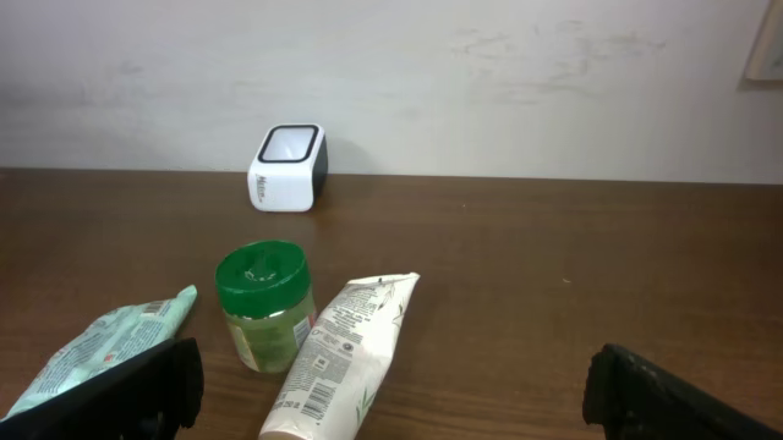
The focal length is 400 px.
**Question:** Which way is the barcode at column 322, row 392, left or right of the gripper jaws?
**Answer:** Left!

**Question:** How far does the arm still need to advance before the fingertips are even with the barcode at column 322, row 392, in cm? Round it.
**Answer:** About 10 centimetres, forward only.

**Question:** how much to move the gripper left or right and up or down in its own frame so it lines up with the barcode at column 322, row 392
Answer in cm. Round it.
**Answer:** Go 4 centimetres left and 12 centimetres down.

